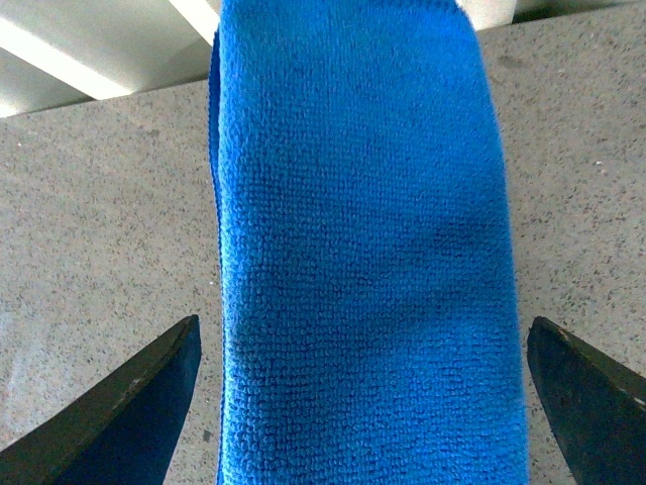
I need the actual distance from the spot at pixel (236, 356) to the spot at pixel (108, 344), not the on-screen one. (Unit: cm)

28.6 cm

Tell me the distance from the viewpoint to the spot at pixel (358, 334). (Unit: cm)

11.4 cm

Say how far the spot at pixel (386, 428) is from the spot at pixel (130, 428). (Unit: cm)

6.8 cm

